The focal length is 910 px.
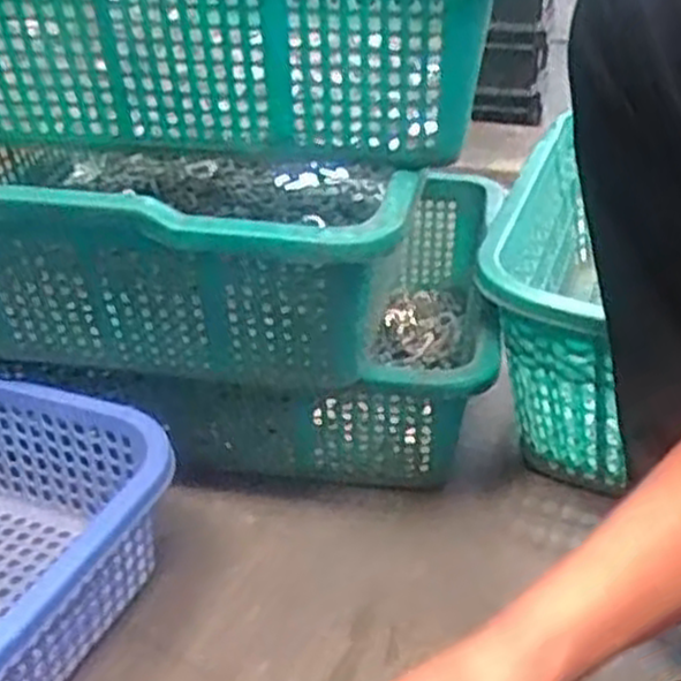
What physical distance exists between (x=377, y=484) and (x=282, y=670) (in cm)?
18.7

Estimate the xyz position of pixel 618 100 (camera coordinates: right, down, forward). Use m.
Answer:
(0.127, -0.107, 0.435)

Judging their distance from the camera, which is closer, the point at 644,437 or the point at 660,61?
the point at 660,61

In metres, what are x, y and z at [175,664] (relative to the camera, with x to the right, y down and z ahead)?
(-0.104, 0.205, 0.554)

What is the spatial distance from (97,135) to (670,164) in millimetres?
354

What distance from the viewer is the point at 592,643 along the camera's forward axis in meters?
0.32

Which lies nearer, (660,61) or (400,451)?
(660,61)

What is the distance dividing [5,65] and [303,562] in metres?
0.37

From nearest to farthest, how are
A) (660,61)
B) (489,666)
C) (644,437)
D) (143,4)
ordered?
(489,666) → (660,61) → (644,437) → (143,4)

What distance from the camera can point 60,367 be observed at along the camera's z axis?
62.5 cm

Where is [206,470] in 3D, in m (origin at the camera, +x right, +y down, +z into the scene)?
(-0.104, 0.103, 0.705)

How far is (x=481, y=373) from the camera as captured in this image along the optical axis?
62.3 cm

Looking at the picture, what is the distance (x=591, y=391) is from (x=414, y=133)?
0.689ft

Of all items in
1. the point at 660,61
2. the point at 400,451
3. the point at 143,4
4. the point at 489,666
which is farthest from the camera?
the point at 400,451

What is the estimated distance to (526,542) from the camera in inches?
25.69

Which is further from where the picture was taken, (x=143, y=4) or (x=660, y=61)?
(x=143, y=4)

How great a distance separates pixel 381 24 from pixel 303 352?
189 millimetres

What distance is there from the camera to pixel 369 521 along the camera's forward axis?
26.53 inches

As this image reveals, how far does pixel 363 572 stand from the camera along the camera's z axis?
62.8 centimetres

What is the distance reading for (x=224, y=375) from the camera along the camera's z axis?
0.61 metres

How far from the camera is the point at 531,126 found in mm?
1708

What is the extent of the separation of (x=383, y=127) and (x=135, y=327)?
19.7cm

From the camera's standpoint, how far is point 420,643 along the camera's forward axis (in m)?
0.57
